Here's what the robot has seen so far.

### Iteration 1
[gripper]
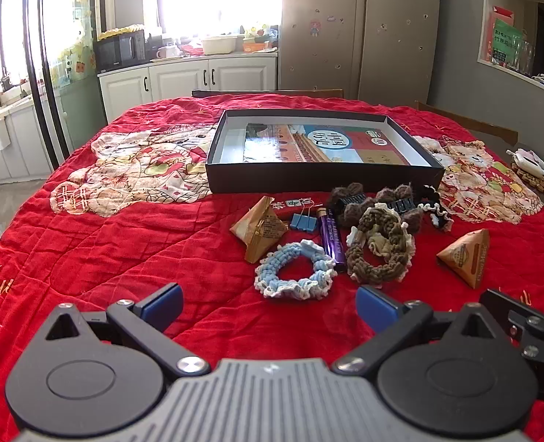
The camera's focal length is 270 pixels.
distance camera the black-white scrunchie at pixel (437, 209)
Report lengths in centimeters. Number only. 26.0

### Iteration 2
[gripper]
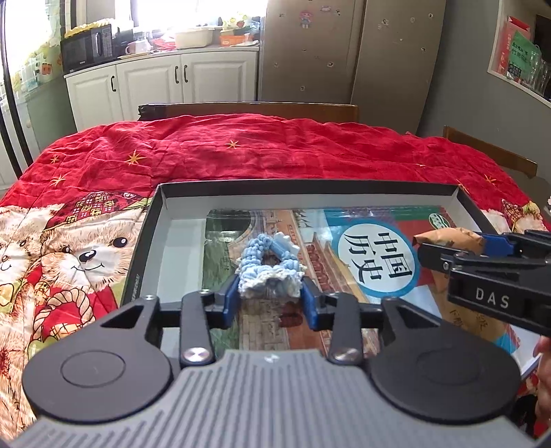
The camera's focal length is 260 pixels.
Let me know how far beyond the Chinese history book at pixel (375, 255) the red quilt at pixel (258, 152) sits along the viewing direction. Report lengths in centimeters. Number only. 11.2

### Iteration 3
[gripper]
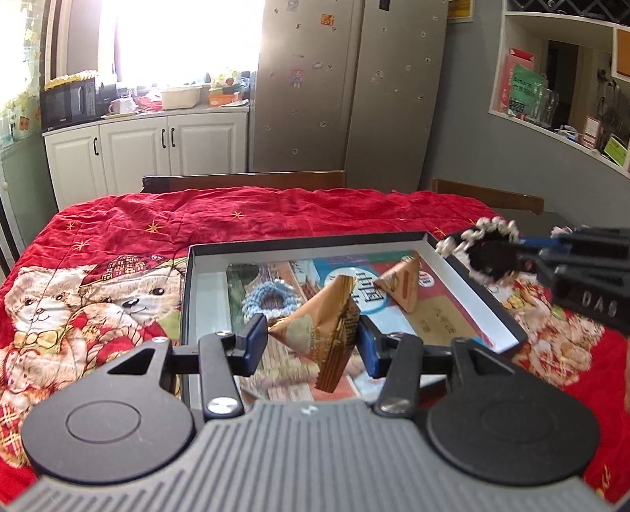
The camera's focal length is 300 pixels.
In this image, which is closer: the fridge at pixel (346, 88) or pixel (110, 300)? pixel (110, 300)
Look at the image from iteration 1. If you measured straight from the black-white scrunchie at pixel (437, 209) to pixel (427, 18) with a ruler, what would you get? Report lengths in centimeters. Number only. 155.8

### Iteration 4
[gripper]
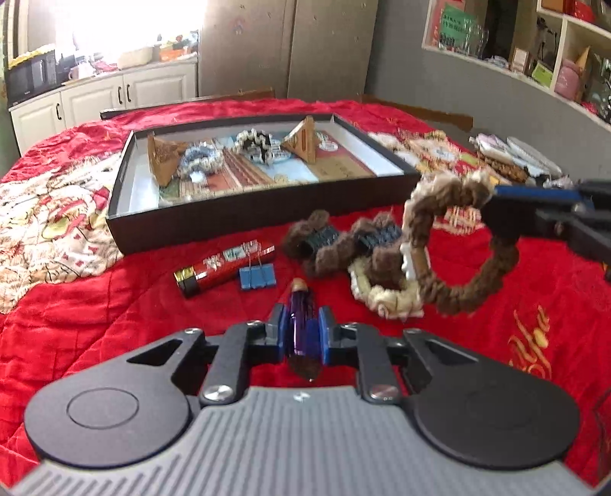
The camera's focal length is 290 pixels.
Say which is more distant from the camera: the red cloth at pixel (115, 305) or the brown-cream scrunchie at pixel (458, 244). brown-cream scrunchie
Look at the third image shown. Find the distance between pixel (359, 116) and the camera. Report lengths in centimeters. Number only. 127.5

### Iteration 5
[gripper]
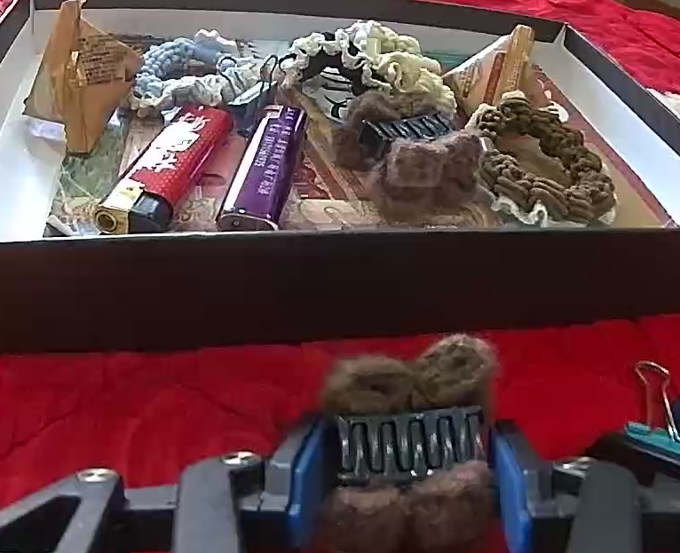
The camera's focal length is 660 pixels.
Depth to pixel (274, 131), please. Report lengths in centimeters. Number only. 25.5
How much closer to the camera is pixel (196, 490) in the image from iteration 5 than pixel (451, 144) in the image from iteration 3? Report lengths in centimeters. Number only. 123.9
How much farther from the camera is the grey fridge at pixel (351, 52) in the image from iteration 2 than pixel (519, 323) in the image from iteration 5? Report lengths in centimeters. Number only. 76.2
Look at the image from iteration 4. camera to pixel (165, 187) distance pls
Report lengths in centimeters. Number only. 28.4
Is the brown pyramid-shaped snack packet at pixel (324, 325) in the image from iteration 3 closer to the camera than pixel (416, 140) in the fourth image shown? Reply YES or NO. YES
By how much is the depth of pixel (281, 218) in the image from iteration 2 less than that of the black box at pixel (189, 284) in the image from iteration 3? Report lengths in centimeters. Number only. 5.5
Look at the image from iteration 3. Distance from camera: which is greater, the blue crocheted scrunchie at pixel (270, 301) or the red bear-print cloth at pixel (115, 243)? red bear-print cloth
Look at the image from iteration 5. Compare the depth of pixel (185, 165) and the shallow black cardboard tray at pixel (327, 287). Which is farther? pixel (185, 165)
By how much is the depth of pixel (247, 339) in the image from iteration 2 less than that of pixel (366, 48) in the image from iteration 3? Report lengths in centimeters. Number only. 94.1
